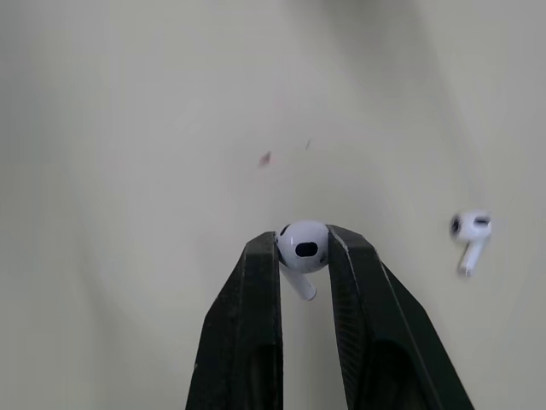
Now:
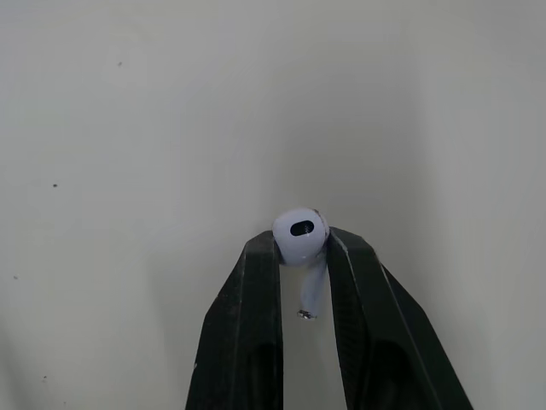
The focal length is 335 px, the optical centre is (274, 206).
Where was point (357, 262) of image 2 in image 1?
on the gripper
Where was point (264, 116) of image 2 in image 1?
hidden
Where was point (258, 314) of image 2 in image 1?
on the gripper
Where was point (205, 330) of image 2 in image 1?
on the gripper
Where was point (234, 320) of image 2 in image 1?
on the gripper
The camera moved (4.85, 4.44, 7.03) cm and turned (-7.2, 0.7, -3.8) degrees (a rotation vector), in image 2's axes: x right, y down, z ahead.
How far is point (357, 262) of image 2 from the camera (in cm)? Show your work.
Same point in image 1: it moves with the camera, so can't triangulate
Estimated depth ≈ 7.5 cm
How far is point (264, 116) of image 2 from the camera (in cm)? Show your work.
Same point in image 1: hidden, so can't triangulate
Estimated depth ≈ 10.5 cm
